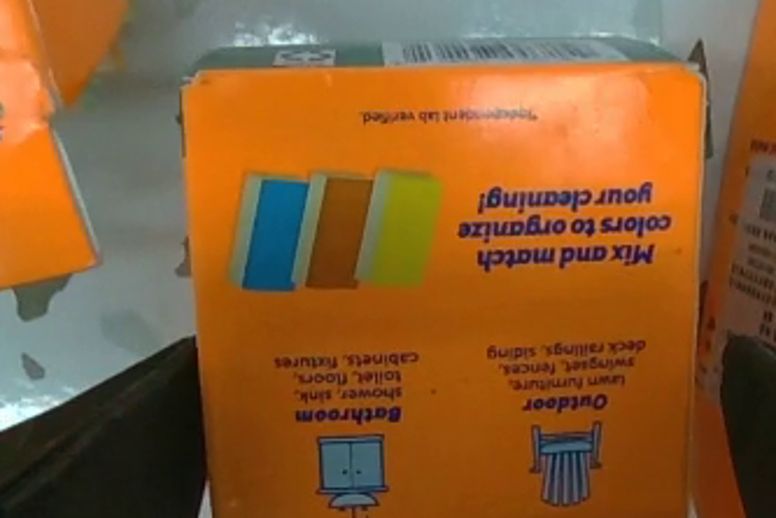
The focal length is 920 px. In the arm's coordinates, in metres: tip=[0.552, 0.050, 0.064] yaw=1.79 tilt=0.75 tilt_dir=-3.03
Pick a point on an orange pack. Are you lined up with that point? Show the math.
Orange pack: at (446, 271)
Spot straight below the gripper: (468, 360)
Error right in the image ≈ -0.005 m
Error up in the image ≈ 0.018 m
Image right, in the arm's axes = (cos(yaw), sin(yaw)) = (cos(1.79), sin(1.79)) = (-0.217, 0.976)
Image up, in the arm's axes = (-sin(yaw), cos(yaw)) = (-0.976, -0.217)
Move = error right · image right + error up · image up = -0.005 · (-0.217, 0.976) + 0.018 · (-0.976, -0.217) = (-0.016, -0.009) m
Goal = tip + move = (0.552, 0.050) + (-0.016, -0.009) = (0.536, 0.041) m
Length of the move = √((-0.016)² + (-0.009)²) = 0.018 m
Lined up (within 0.02 m)? 0.018 < 0.02, so yes
